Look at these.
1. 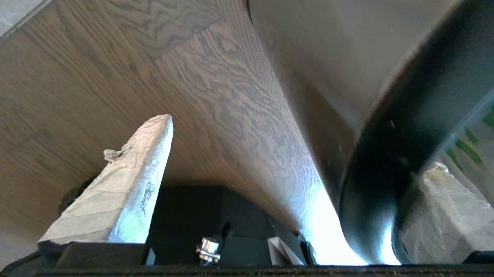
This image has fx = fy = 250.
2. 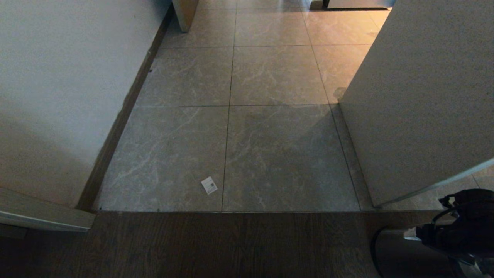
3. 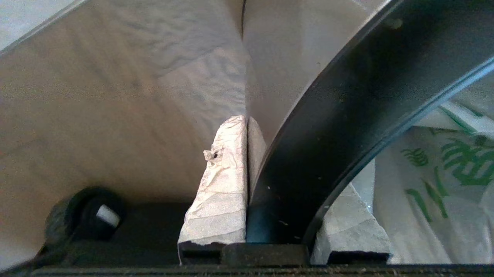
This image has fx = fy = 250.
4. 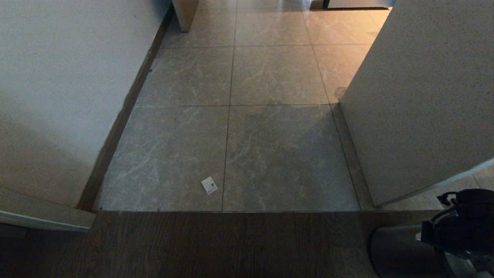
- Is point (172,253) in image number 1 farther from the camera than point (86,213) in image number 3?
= no
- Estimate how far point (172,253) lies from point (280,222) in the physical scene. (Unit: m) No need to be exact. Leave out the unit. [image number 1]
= 0.39
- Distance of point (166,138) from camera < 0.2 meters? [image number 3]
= no
